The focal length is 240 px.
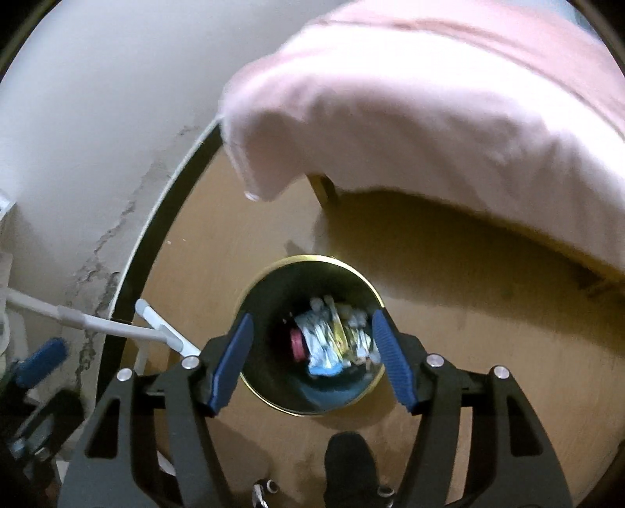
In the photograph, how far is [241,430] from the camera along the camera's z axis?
501 mm

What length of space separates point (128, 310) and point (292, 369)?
0.696 meters

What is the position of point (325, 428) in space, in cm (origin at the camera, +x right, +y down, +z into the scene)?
(2.8, 40.8, 46.3)

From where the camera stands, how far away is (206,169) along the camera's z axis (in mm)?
876

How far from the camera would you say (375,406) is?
0.459 metres

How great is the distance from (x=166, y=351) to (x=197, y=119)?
0.862 metres

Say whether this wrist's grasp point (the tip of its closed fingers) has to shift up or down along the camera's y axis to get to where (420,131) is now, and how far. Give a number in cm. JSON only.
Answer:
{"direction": "up", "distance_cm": 17.7}

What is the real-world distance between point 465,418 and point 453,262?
0.394 m

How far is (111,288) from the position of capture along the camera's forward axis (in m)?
0.622

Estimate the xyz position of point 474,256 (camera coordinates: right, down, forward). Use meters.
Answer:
(0.407, 0.000, 0.513)

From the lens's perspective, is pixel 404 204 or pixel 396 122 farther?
pixel 404 204

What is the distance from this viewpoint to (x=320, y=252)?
2.039 feet

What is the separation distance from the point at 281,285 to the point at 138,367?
559mm

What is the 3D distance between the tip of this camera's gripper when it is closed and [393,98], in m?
0.233

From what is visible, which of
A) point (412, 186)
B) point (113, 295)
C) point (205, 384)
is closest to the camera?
point (205, 384)

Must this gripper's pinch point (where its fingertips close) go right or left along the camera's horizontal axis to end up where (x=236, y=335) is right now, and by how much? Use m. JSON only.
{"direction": "left", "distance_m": 0.035}

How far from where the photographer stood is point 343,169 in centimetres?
33.3

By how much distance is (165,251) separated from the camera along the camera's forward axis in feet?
2.548

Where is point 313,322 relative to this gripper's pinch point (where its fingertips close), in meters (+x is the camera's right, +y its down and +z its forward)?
(-0.002, 0.104, 0.370)

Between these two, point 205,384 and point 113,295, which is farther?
point 113,295

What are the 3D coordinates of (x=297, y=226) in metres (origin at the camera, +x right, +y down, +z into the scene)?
(-0.048, -0.084, 0.667)

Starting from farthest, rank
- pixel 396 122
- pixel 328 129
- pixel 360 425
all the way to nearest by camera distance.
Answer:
pixel 360 425 > pixel 328 129 > pixel 396 122

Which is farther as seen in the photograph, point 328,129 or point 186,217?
point 186,217

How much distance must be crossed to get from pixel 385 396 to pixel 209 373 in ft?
1.703

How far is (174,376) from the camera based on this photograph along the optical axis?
65 millimetres

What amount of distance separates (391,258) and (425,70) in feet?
1.448

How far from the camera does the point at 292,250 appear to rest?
0.643 meters
